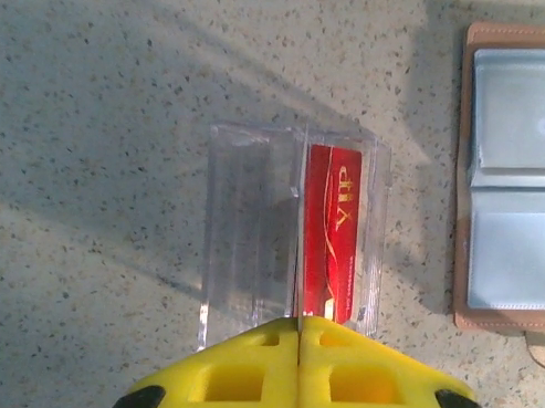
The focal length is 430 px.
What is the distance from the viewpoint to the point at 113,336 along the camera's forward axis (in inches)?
9.16

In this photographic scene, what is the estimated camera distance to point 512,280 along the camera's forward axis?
0.217 m

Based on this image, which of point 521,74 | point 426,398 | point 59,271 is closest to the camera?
point 426,398

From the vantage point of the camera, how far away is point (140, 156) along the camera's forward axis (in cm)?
22.4

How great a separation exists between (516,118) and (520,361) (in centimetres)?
13.1

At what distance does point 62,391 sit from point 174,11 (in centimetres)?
20.8

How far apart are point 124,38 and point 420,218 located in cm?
18.0

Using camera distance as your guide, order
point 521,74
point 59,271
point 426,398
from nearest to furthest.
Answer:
point 426,398 < point 521,74 < point 59,271

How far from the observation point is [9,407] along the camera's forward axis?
0.237 m

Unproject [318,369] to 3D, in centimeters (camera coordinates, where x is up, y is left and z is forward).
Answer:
(-2.6, -0.7, 6.9)

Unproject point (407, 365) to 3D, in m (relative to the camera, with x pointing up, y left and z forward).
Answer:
(-0.026, -0.022, 0.070)

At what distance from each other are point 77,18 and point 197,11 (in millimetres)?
61

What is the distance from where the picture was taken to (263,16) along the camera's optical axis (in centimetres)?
21.7

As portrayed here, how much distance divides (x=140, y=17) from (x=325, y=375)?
208mm

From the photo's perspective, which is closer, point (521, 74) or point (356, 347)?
point (356, 347)

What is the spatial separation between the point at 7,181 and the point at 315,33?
0.579ft

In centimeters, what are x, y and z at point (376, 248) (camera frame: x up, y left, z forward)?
(-2.3, -5.5, 22.6)

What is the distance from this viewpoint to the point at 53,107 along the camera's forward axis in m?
0.223

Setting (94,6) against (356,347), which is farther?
(94,6)

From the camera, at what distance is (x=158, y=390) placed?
6.4 cm

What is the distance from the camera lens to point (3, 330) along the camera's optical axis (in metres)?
0.233

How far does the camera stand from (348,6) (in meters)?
0.216
